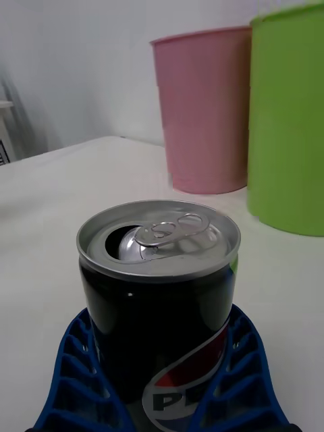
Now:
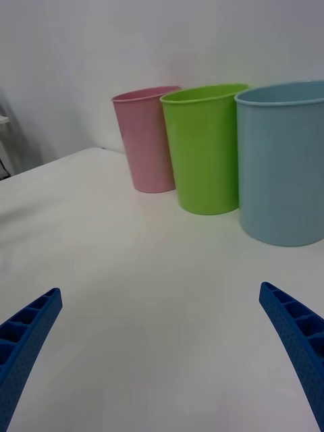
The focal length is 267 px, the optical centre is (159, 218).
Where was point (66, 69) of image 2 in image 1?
[83, 33]
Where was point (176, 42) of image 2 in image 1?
out of view
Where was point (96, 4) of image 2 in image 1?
out of view
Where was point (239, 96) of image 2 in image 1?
out of view
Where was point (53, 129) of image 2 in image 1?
[62, 114]
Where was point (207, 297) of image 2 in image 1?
out of view
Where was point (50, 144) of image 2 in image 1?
[58, 133]
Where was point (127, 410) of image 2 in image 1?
out of view
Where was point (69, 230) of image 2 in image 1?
[74, 247]
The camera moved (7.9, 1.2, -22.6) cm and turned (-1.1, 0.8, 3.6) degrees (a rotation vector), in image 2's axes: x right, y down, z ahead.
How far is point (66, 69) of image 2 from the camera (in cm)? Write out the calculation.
In image 1: (83, 33)
Lens distortion: too large to triangulate
Depth ~ 99.8 cm
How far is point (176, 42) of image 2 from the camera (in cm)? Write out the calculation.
In image 1: out of view, so can't triangulate
Depth ~ 58.4 cm
